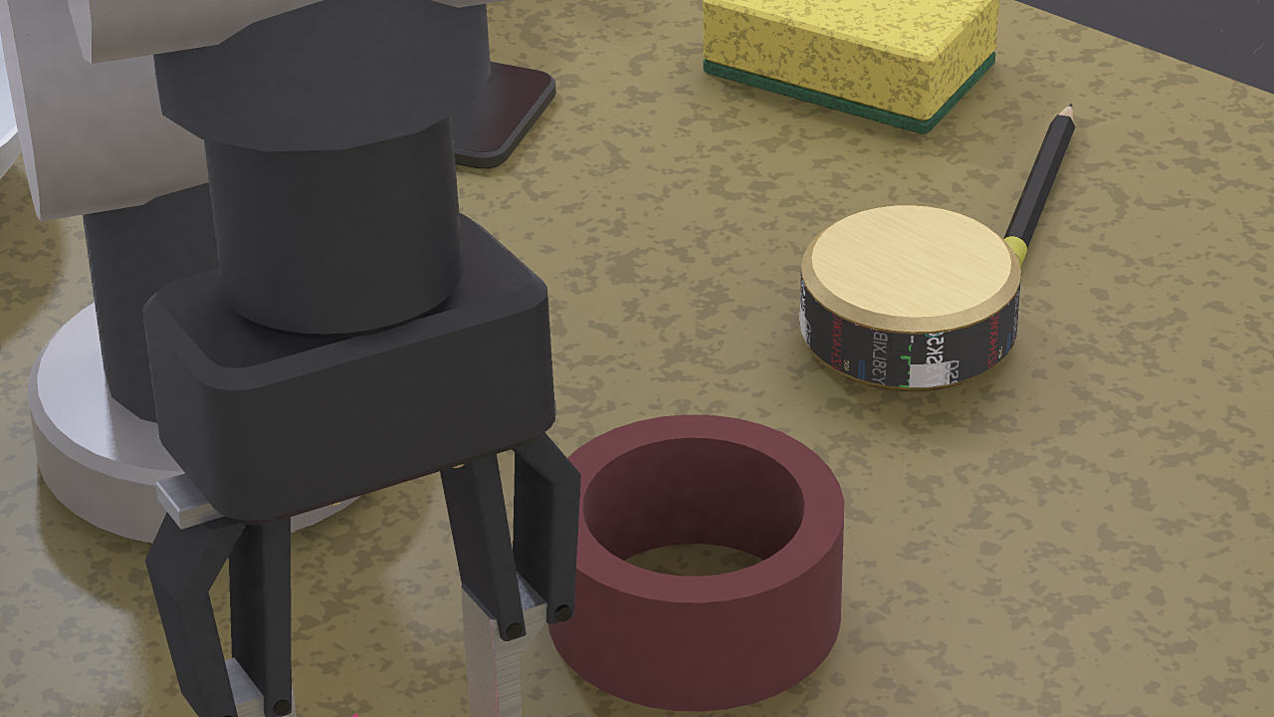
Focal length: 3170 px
[request] How far away does the pencil at (x=1039, y=182) sit from the point where this was shot? Give it in centimetres.
[reply] ~131.6 centimetres
[request] How far off is the can at (x=910, y=298) from whoever took this picture? Give it in centimetres.
[reply] ~120.6 centimetres
[request] Is the camera closer to the sponge at (x=856, y=53) than to the spot at (x=749, y=465)? Write 1 for yes and 0 for no.
[reply] 0
[request] Range to the spot at (x=47, y=400)? Give it in centimetres.
[reply] ~116.0 centimetres
[request] Okay, how far behind the spot at (x=134, y=253) does the spot at (x=753, y=38) sit? Give it in centimetres.
[reply] ~28.1 centimetres
